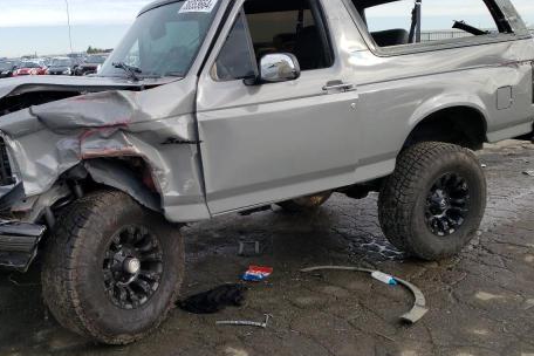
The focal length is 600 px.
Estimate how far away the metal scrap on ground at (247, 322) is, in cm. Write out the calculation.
Edges: (215, 324), (272, 317)
Physical span ~ 37.3 cm
Span in pixels = sqrt((272 - 215)**2 + (324 - 317)**2) = 57 px
Distance = focal length * physical span / span in pixels = 600 * 37.3 / 57 = 392.6 cm
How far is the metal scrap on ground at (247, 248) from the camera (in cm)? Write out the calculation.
Edges: (237, 248), (260, 248)
Physical span ~ 20.7 cm
Span in pixels = 260 - 237 = 23 px
Distance = focal length * physical span / span in pixels = 600 * 20.7 / 23 = 540.0 cm
